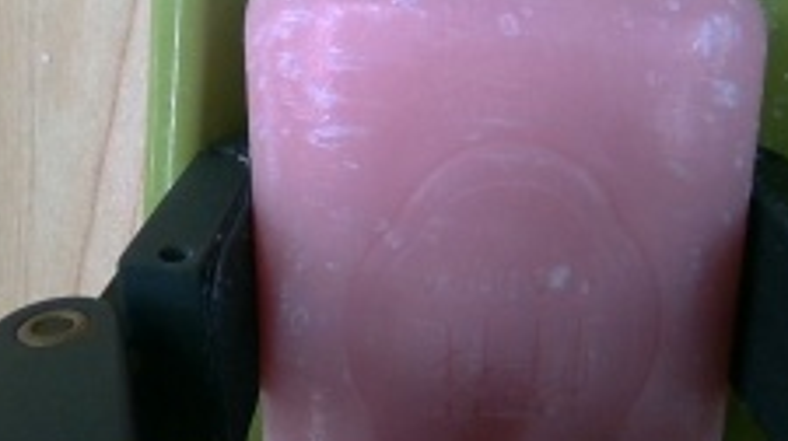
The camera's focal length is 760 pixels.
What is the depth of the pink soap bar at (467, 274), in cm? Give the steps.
Real size ≈ 4.9 cm
Edge pixels: (260, 274), (737, 274)
Size in the image = 737 - 260 = 477 px
Distance = focal length × real size / size in the image = 760 × 4.9 / 477 = 7.8 cm
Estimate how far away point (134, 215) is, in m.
0.13
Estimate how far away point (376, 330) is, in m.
0.08
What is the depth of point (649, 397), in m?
0.08
